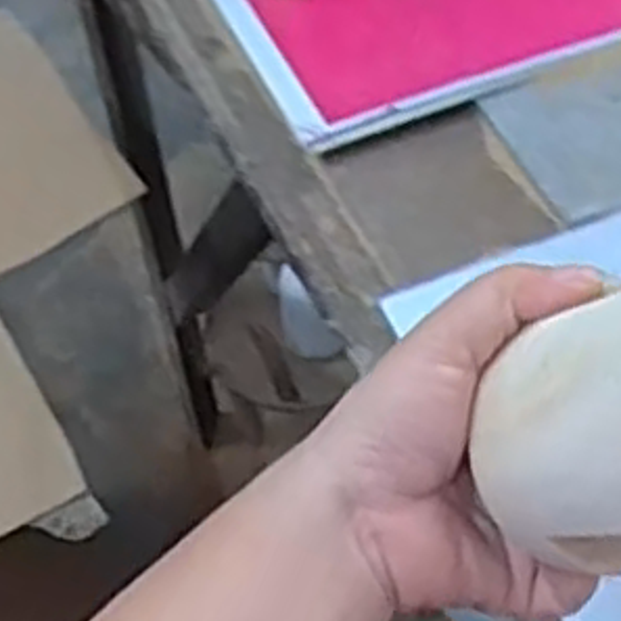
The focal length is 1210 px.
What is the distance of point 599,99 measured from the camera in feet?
2.039

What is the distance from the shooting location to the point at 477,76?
2.065 ft

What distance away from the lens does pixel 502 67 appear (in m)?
0.634

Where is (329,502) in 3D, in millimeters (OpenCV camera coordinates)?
(5, 51, 323)

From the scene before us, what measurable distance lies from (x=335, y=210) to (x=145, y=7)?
251mm

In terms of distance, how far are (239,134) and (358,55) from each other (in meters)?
0.079

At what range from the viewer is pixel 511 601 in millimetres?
352

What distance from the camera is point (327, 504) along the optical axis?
1.060 feet

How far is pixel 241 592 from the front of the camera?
0.314 m

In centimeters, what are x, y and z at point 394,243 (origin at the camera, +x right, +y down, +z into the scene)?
(3.9, -3.1, 57.0)

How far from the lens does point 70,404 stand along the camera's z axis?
1359 millimetres

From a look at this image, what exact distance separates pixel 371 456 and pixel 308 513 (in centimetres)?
2.3

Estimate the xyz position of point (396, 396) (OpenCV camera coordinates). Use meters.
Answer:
(0.024, 0.024, 0.332)

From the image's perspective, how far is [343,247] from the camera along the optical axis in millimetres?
596

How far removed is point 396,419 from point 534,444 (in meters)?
0.041

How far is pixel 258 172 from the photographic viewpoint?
2.163 ft
